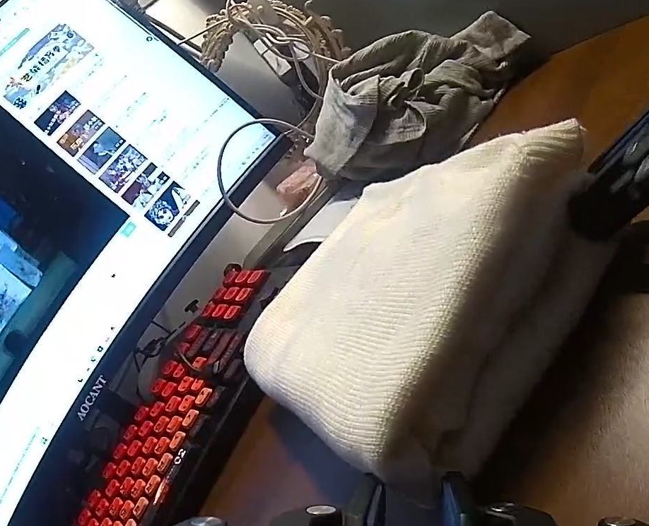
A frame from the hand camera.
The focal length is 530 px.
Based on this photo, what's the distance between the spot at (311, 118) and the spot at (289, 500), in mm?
419 mm

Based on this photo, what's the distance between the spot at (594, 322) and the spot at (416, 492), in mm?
88 mm

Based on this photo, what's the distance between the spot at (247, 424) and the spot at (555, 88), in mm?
334 mm

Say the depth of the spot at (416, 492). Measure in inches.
5.6 in

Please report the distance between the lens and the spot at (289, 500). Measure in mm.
244 mm

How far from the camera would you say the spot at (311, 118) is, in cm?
56.0 cm

